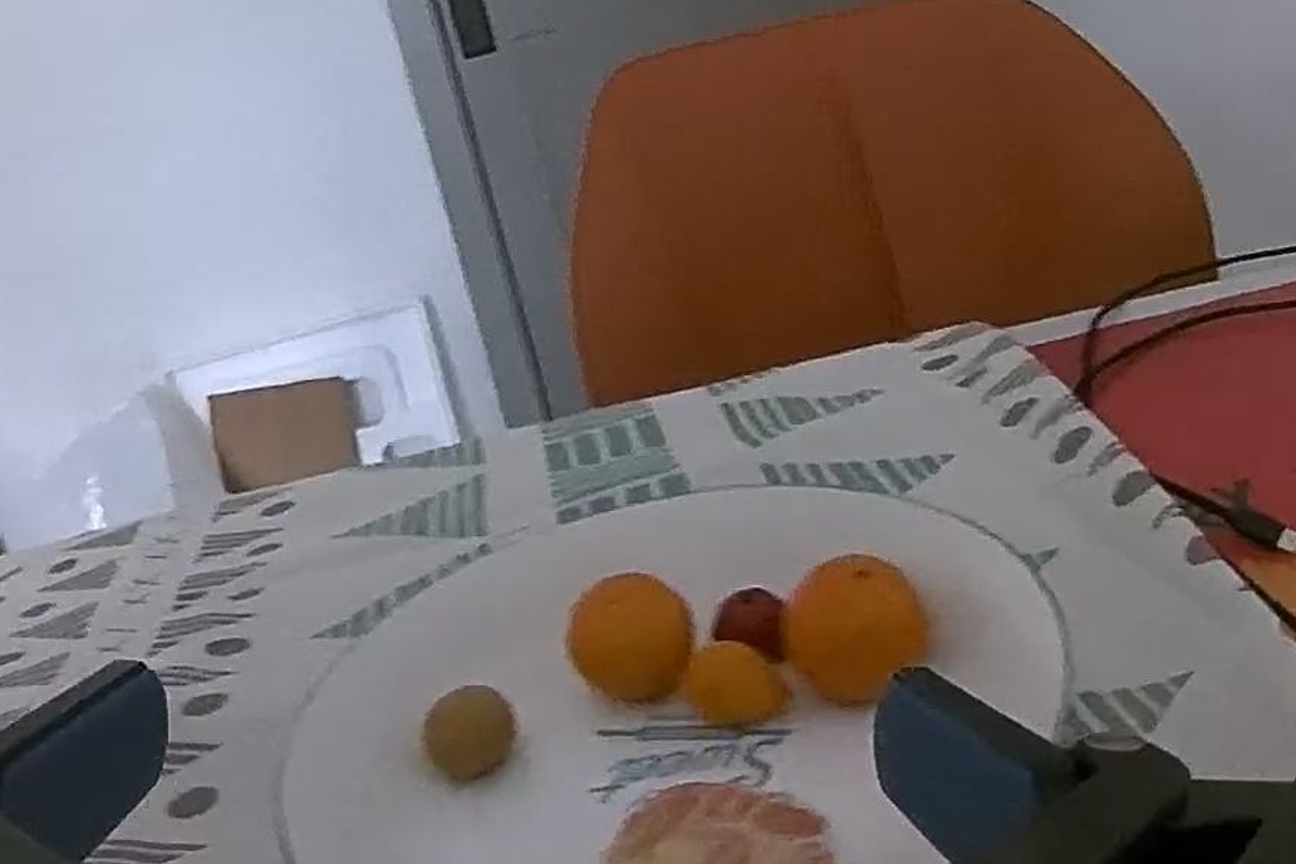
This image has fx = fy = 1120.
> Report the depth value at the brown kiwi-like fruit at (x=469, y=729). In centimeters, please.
Approx. 30.6 cm
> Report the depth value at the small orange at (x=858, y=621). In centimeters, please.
Approx. 28.6 cm
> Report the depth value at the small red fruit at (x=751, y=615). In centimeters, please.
Approx. 32.0 cm
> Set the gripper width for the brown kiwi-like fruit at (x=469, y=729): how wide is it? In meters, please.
Approx. 0.026 m
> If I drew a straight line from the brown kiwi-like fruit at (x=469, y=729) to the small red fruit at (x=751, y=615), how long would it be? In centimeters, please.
Approx. 8.9 cm
